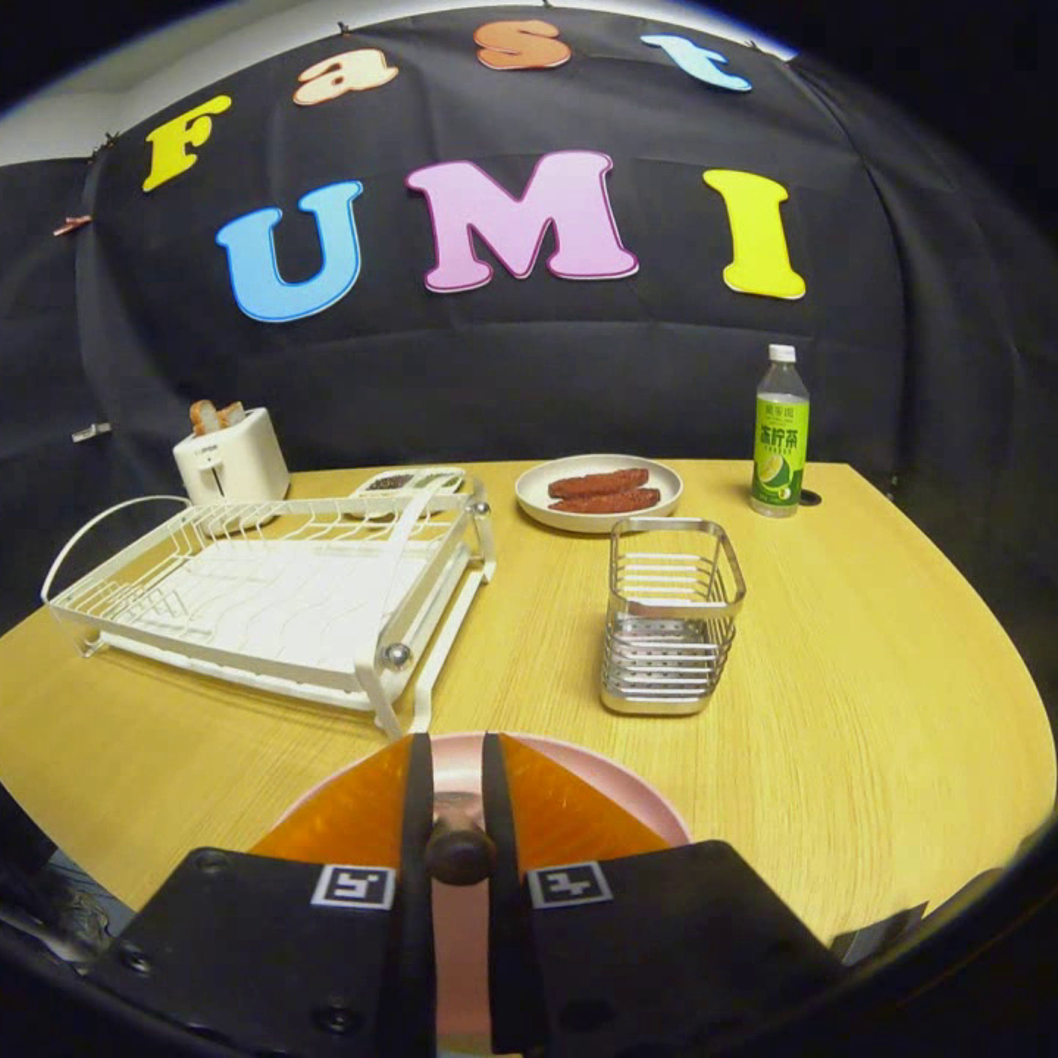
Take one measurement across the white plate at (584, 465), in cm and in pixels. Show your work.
True size: about 19.5 cm
Opposite edges: (516, 494), (681, 494)
Apparent size = 681 - 516 = 165 px
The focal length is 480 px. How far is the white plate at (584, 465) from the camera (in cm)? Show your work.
Depth = focal length * true size / apparent size = 480 * 19.5 / 165 = 56.7 cm
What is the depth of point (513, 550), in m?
0.473
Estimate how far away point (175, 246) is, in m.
0.655
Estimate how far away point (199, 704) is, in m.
0.305
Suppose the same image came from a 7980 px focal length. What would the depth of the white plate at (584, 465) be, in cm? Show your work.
Depth = focal length * true size / apparent size = 7980 * 19.5 / 165 = 943.1 cm
